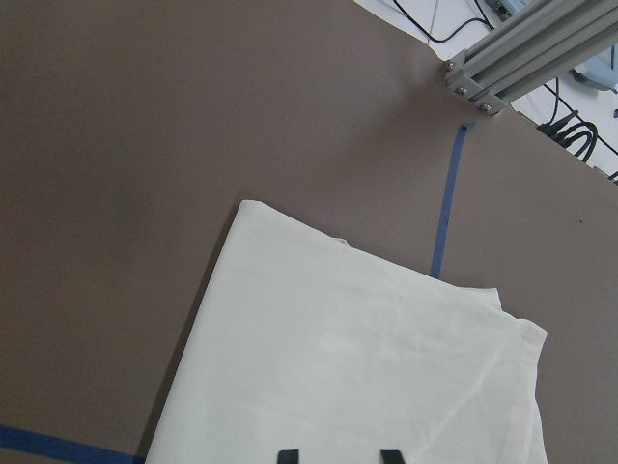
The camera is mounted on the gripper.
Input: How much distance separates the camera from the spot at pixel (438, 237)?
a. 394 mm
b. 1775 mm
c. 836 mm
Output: a
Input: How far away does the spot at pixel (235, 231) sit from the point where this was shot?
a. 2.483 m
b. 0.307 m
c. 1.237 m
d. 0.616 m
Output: b
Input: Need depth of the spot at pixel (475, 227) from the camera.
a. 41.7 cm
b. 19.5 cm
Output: a
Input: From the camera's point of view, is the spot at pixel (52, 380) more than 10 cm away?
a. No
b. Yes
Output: b
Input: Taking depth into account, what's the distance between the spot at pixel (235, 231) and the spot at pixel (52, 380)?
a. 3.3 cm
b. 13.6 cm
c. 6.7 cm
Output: b
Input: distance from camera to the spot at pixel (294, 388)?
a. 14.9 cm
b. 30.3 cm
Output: b
